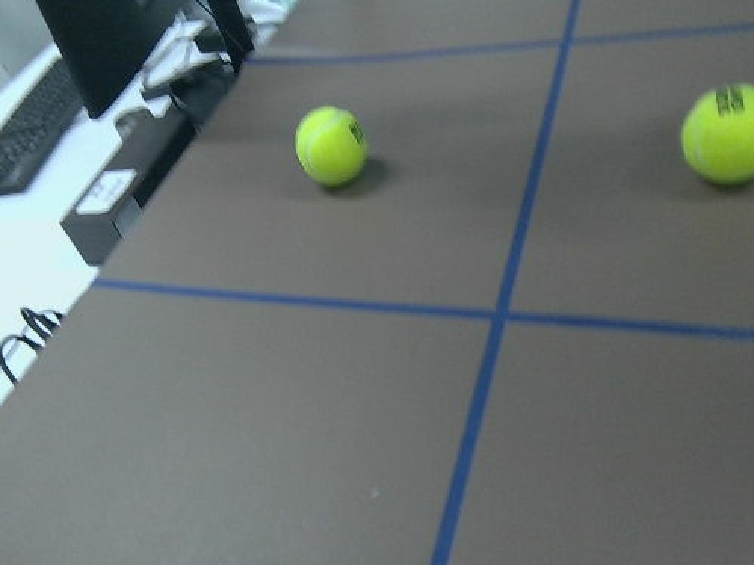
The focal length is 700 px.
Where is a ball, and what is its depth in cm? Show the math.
Location: (735, 129)
Edge pixels: (733, 85), (733, 183)
Apparent size = 183 - 85 = 98 px
True size ≈ 7.2 cm
Depth = focal length * true size / apparent size = 700 * 7.2 / 98 = 51.4 cm
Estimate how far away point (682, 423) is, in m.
0.43
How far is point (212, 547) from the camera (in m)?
0.45
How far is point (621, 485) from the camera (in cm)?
40.9
